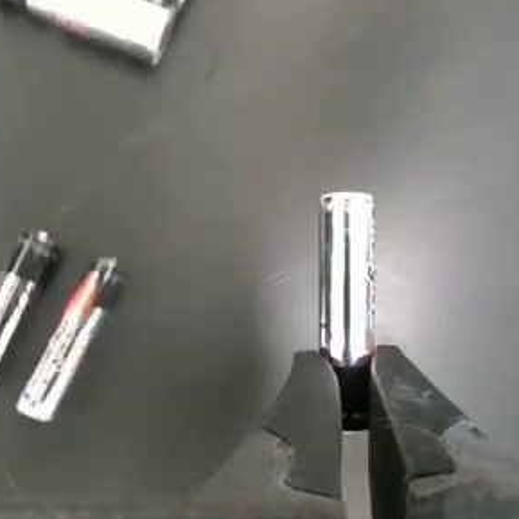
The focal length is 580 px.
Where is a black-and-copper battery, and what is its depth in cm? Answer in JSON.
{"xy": [24, 275], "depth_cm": 15.1}
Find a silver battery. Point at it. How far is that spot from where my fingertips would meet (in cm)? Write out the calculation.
Where the fingertips would meet: pixel (323, 381), depth: about 10.9 cm
Silver battery: pixel (343, 207), depth: about 10.1 cm
Ahead = object depth - fingertip depth = 10.1 - 10.9 = -0.8 cm
Right of the fingertips: about 0.3 cm
Down from the fingertips: about -3.1 cm
Distance = sqrt(ahead^2 + right^2 + down^2) = sqrt((-0.8)^2 + 0.3^2 + (-3.1)^2) = 3.2 cm
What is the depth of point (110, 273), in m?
0.157
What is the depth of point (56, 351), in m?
0.153
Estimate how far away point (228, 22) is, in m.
0.175
